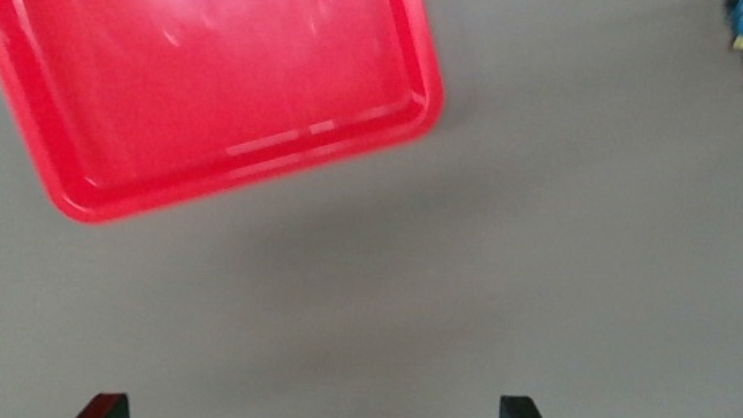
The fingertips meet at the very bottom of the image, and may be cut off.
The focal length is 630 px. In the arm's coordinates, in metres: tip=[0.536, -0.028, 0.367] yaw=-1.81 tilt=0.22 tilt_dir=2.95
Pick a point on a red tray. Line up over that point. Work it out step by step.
Red tray: at (194, 0)
Going straight down, the gripper lands at: (336, 110)
Offset right in the image ≈ -0.110 m
Offset up in the image ≈ 0.092 m
Image right, in the arm's axes = (cos(yaw), sin(yaw)) = (cos(-1.81), sin(-1.81)) = (-0.237, -0.972)
Image up, in the arm's axes = (-sin(yaw), cos(yaw)) = (0.972, -0.237)
Move = offset right * image right + offset up * image up = -0.110 * (-0.237, -0.972) + 0.092 * (0.972, -0.237) = (0.115, 0.085) m
Goal = tip + move = (0.536, -0.028) + (0.115, 0.085) = (0.651, 0.057) m
Length of the move = sqrt(0.115^2 + 0.085^2) = 0.143 m
Already lined up (within 0.02 m)? 0.143 >= 0.02, so no
